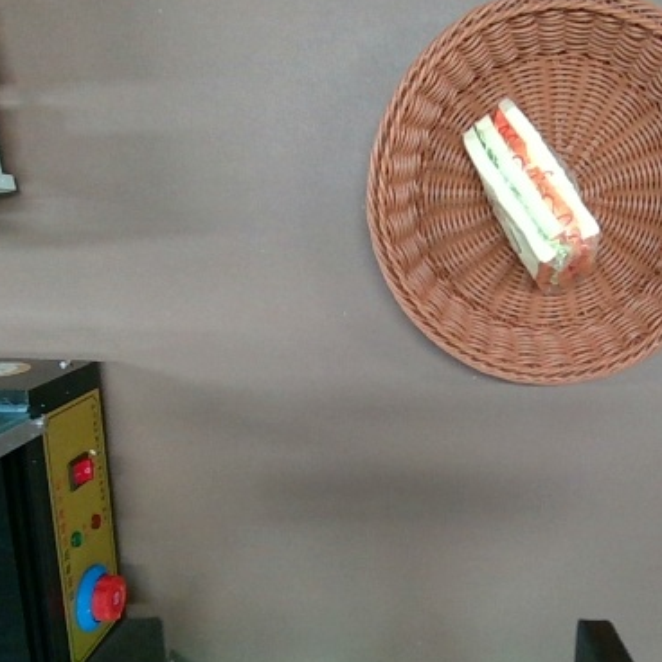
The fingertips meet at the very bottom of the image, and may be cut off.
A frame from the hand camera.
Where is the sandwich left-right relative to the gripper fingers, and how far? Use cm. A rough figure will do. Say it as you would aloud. Right nine centimetres
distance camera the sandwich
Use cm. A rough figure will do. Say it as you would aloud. Forty-nine centimetres
